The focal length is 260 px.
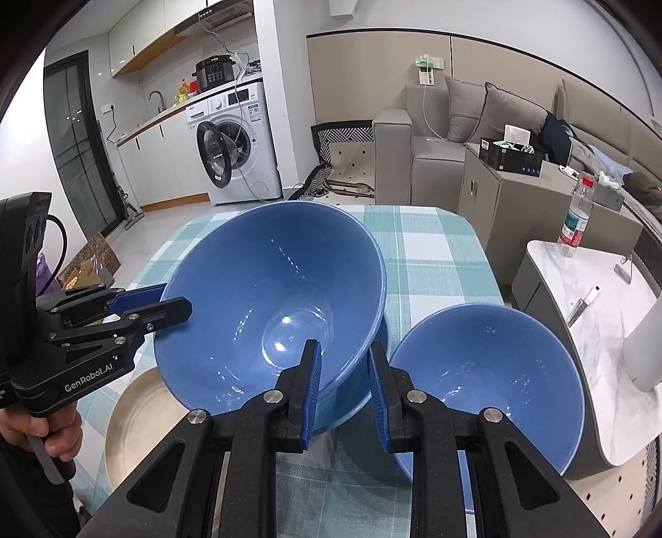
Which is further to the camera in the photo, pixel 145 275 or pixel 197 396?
pixel 145 275

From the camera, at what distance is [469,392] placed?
7.83 inches

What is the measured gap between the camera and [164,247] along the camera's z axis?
49.7cm

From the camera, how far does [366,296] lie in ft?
0.531

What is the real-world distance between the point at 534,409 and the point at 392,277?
25.4 centimetres

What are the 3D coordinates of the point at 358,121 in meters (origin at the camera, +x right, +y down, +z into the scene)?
(0.116, -1.251, 1.620)

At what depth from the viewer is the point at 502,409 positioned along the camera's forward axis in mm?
179

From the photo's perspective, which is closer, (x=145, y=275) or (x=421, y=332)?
(x=421, y=332)

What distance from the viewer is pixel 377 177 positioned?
1.211 metres

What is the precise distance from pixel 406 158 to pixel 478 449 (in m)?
1.264

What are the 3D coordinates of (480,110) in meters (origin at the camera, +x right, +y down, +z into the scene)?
(0.839, -1.077, 1.097)

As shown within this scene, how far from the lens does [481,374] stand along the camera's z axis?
201mm

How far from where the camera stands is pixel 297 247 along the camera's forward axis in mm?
212

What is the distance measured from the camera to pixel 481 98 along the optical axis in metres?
1.052

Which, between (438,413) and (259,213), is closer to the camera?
(438,413)

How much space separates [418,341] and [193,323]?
17.8 cm

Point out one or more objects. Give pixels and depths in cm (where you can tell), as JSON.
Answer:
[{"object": "smaller blue bowl", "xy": [488, 381], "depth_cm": 19.7}, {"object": "white side table", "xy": [600, 331]}, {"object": "beige plate", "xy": [141, 418]}, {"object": "large blue bowl", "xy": [268, 306], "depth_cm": 22.1}]

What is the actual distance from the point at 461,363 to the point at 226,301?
0.714 ft
